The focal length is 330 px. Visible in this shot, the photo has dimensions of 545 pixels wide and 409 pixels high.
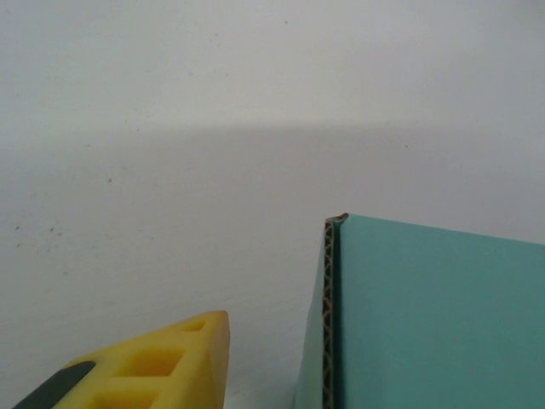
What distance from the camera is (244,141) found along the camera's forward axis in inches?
6.54

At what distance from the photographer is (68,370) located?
2.45 inches

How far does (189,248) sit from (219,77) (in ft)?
0.301

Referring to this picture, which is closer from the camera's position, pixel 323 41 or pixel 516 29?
pixel 323 41

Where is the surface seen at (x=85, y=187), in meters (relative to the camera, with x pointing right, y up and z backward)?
(-0.070, 0.007, -0.127)

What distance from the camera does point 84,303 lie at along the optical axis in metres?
0.114

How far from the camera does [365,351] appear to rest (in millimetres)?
66

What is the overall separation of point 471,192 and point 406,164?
63 mm

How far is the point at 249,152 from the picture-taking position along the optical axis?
0.165 meters

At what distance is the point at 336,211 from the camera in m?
0.177

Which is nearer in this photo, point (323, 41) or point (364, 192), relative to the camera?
point (364, 192)

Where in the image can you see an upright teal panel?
(443, 316)

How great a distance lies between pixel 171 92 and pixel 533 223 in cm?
28.5

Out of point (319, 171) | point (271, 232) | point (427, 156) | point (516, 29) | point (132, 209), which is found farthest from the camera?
point (516, 29)

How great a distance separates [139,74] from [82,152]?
48 mm

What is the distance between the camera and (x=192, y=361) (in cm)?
6.4

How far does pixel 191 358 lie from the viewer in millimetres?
66

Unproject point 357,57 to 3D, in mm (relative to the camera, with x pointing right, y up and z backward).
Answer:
(61, 103, -233)
